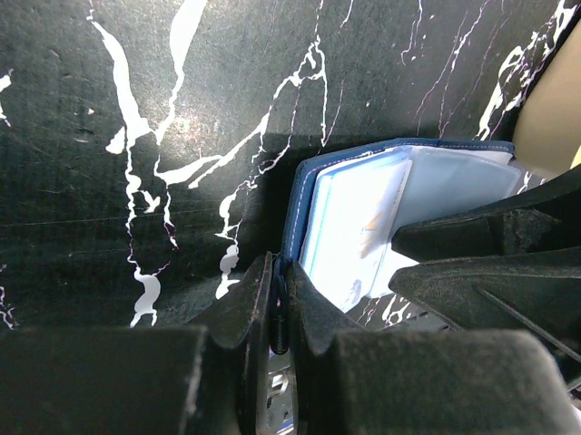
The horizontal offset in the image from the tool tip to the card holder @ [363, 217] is 3.8 cm to the right.
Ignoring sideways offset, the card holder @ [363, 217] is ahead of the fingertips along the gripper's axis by 2.5 cm.
